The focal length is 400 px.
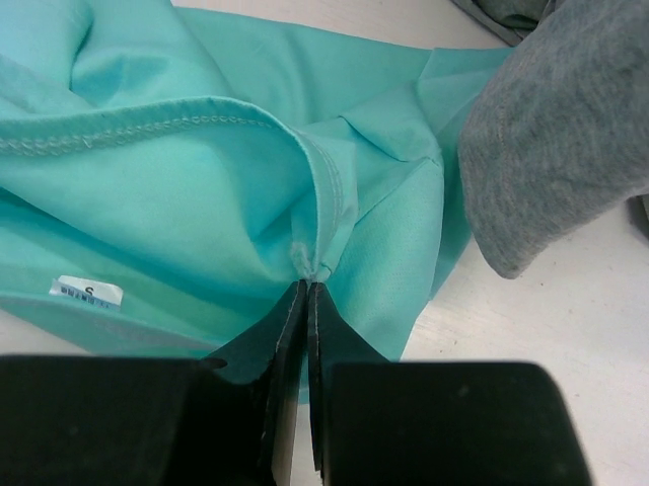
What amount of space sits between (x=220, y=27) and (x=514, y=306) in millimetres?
276

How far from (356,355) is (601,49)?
0.10 m

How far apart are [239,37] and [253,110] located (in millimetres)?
168

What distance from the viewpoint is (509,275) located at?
172 millimetres

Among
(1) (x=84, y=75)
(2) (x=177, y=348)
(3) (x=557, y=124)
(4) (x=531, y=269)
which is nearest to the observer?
(3) (x=557, y=124)

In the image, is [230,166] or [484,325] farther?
[484,325]

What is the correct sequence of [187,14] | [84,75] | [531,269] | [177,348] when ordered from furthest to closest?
[187,14] → [531,269] → [84,75] → [177,348]

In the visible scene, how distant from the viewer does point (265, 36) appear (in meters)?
0.28

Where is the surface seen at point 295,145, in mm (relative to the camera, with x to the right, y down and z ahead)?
(-11, -41, 156)

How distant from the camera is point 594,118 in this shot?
11.4cm

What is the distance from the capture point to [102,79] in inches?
8.96

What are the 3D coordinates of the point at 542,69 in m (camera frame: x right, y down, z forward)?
(0.072, -0.060, 0.130)

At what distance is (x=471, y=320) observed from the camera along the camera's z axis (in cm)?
24.1

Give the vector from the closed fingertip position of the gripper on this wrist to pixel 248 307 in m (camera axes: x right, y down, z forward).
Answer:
(-0.028, 0.010, 0.030)

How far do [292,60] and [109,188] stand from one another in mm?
180

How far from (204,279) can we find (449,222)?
14.3cm

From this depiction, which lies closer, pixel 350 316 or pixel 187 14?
pixel 350 316

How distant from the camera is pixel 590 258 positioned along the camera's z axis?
257mm

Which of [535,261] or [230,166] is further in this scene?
[535,261]

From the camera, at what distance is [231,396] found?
0.04 metres

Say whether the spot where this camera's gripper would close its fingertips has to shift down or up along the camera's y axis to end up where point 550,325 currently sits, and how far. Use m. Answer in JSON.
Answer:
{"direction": "down", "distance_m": 0.031}

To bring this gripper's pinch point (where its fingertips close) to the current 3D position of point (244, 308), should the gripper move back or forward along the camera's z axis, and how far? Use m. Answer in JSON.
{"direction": "forward", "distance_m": 0.030}

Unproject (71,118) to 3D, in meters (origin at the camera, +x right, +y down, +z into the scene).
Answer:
(-0.091, -0.046, 0.140)

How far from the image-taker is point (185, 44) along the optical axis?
0.23 metres

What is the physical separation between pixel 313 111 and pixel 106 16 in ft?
0.45

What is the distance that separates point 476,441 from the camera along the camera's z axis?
3.0cm

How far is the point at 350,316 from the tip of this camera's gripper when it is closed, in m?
0.02
